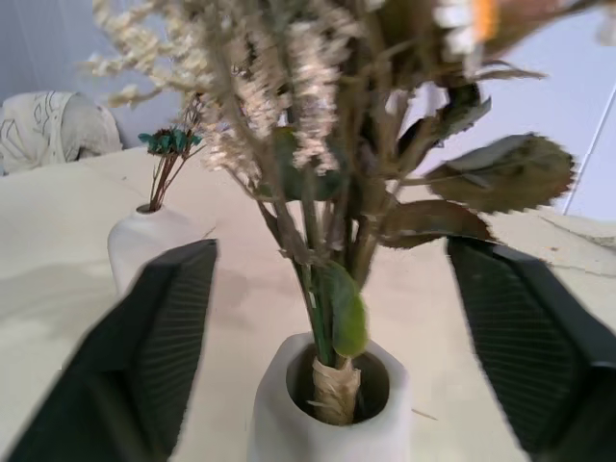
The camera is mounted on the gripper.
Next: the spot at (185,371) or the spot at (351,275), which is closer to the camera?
spot at (185,371)
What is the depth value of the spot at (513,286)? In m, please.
0.073
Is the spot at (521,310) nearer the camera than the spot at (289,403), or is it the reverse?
spot at (521,310)
